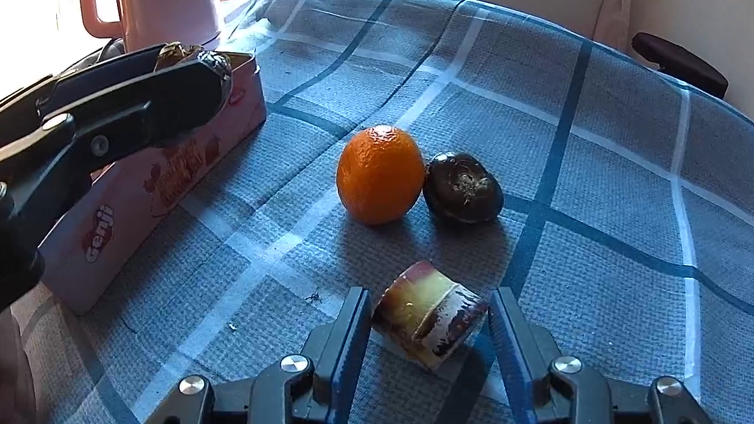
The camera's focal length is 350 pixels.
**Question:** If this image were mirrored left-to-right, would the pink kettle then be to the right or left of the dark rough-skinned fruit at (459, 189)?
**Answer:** right

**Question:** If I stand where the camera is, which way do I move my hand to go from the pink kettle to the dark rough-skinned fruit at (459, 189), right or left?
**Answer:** right

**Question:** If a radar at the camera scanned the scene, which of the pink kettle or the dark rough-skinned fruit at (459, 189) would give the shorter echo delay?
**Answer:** the dark rough-skinned fruit

